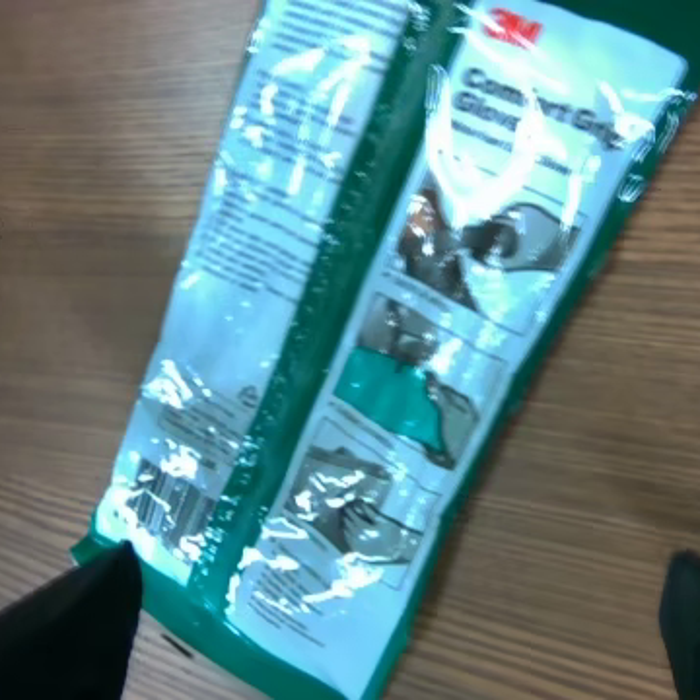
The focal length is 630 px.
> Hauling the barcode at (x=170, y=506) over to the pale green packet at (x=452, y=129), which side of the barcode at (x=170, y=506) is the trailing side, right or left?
left
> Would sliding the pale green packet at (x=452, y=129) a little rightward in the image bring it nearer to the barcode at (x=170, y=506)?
no
